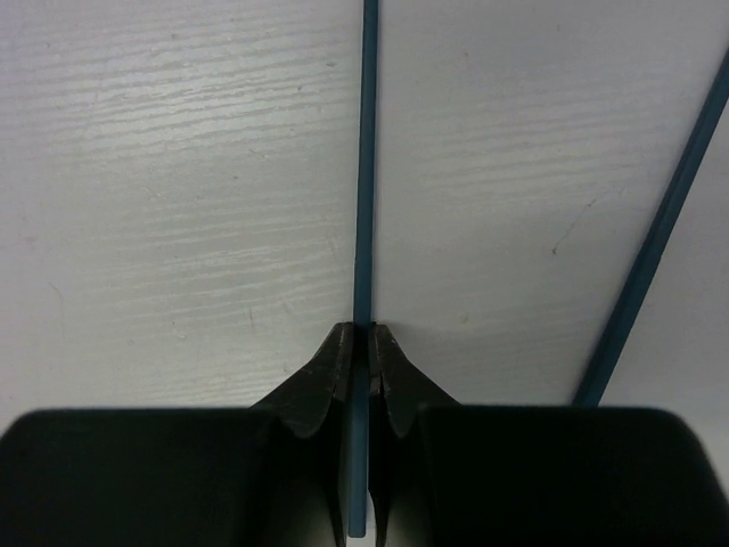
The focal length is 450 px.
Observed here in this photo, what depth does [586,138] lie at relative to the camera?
135 millimetres

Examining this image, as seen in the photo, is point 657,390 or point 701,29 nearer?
point 701,29

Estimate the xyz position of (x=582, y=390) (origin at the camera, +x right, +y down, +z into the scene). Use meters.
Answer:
(0.075, 0.040, 0.150)

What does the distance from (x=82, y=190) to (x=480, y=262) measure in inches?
5.19

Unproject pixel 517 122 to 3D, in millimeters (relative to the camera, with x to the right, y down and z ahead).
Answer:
(48, -45, 135)

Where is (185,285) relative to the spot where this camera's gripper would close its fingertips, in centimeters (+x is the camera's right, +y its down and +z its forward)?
(-5.9, -1.6, 0.1)

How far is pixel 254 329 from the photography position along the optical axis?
15.2 centimetres

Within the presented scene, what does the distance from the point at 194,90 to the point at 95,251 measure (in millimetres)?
63

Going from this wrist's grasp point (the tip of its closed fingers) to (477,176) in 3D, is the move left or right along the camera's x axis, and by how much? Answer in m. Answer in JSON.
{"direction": "right", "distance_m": 0.036}

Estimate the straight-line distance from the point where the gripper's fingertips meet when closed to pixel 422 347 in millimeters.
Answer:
21

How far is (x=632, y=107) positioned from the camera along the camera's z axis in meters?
0.133

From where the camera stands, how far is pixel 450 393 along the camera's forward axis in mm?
153

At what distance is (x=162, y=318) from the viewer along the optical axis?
6.02 inches

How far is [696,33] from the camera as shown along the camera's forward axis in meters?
0.128

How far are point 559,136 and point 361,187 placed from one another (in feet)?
0.204

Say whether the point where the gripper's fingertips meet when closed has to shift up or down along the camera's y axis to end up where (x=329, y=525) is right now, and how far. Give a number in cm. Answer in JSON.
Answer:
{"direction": "down", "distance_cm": 2.7}

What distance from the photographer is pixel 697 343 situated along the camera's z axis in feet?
0.476

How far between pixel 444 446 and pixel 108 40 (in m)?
0.156

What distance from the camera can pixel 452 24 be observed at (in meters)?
0.131

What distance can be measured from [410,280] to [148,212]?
8.9 centimetres

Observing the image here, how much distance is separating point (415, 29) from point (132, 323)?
13.2cm

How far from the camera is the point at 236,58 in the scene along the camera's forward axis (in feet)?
0.445

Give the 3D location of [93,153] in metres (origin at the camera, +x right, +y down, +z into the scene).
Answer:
(-0.086, -0.038, 0.143)
